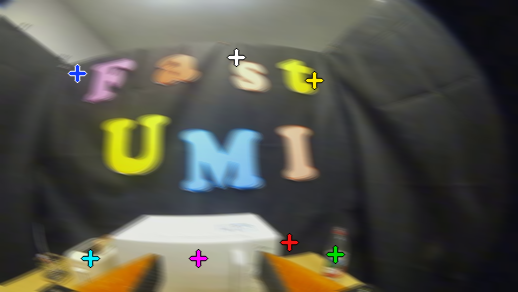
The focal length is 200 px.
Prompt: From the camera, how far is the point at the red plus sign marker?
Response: 0.820 m.

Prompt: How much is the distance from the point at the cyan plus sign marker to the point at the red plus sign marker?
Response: 0.799 m.

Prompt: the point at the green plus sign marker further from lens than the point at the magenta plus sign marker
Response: Yes.

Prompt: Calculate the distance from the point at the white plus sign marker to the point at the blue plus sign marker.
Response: 1.005 m.

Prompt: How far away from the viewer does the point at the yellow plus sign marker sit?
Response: 1.135 m.

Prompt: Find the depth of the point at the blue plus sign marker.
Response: 0.808 m.

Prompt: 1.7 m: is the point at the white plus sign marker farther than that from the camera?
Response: No.

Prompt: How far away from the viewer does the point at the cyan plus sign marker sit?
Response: 0.291 m.

